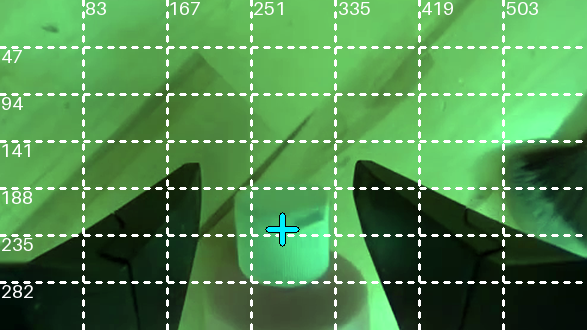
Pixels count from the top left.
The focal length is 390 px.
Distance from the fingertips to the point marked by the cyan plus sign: 0.5 in.
